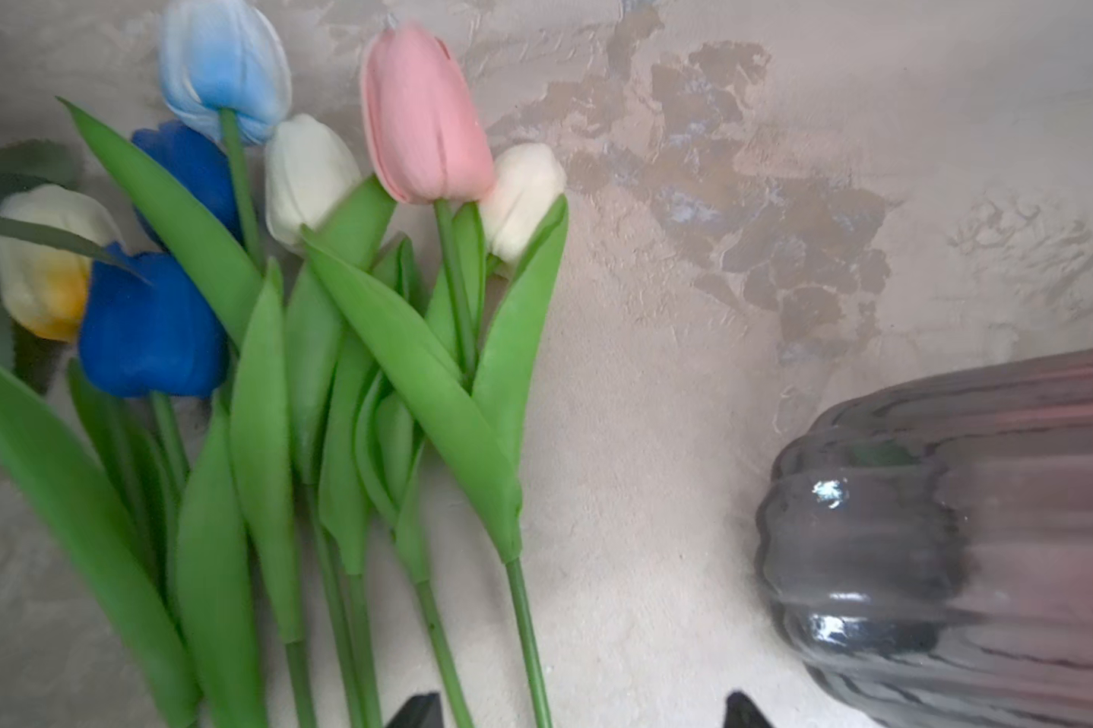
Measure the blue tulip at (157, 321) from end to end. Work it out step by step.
Real size ≈ 4.0 cm
Edges: (145, 393), (169, 255)
Size in pixels = sqrt((169 - 145)^2 + (393 - 255)^2) = 140 px
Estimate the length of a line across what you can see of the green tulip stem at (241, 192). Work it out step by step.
Real size ≈ 5.0 cm
Edges: (226, 109), (255, 265)
Size in pixels = sqrt((255 - 226)^2 + (265 - 109)^2) = 159 px
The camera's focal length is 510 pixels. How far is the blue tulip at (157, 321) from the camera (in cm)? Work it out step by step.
Depth = focal length * real size / size in pixels = 510 * 4.0 / 140 = 14.6 cm
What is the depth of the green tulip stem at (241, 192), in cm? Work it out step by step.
Depth = focal length * real size / size in pixels = 510 * 5.0 / 159 = 16.0 cm
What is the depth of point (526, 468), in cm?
18.7
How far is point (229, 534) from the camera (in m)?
0.159
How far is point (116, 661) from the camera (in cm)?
16.1
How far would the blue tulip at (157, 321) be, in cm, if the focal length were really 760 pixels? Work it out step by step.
Depth = focal length * real size / size in pixels = 760 * 4.0 / 140 = 21.7 cm
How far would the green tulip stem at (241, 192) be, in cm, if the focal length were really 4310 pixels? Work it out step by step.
Depth = focal length * real size / size in pixels = 4310 * 5.0 / 159 = 135.5 cm
